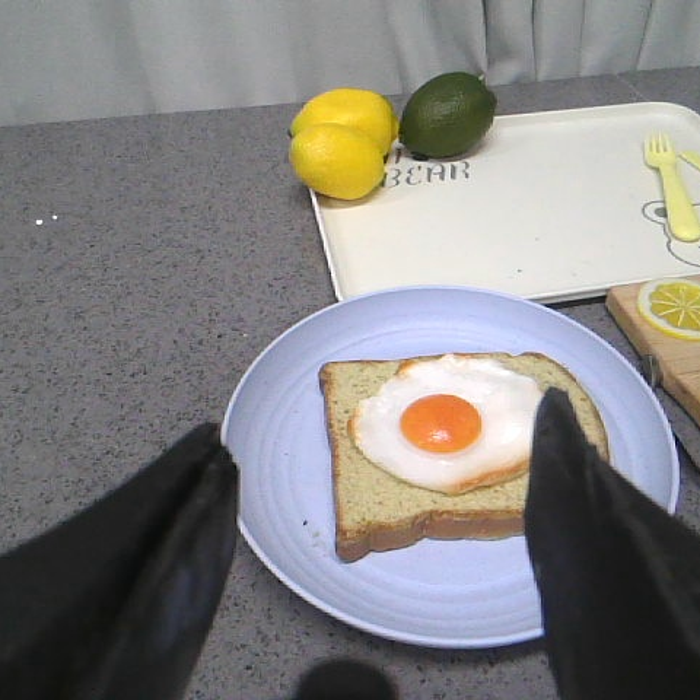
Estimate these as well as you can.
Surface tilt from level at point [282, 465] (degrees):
20
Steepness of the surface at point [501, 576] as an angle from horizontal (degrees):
3
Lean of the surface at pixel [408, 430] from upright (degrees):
72
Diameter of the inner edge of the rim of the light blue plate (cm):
21
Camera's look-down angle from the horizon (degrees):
43
